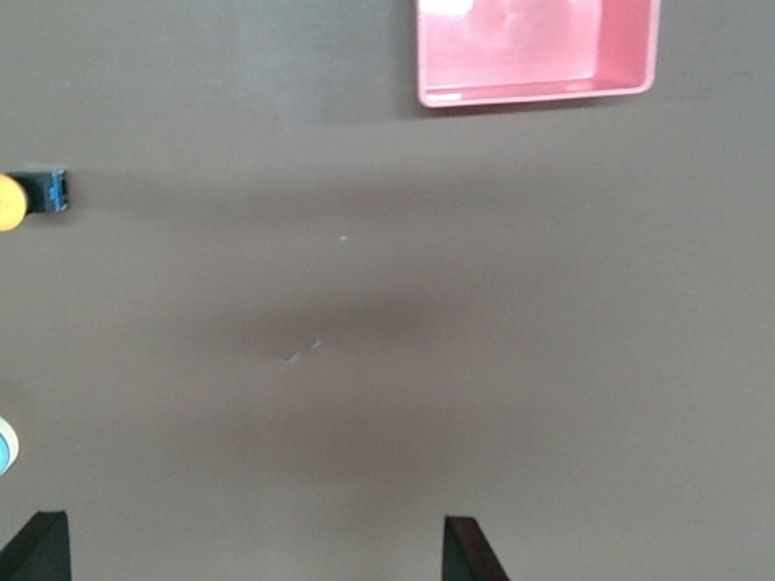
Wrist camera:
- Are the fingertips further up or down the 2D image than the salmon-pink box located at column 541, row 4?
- down
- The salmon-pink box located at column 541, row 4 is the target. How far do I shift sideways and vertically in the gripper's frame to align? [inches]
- right by 7.1 in / up by 9.2 in
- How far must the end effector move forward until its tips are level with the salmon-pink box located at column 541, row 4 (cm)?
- 30.7 cm
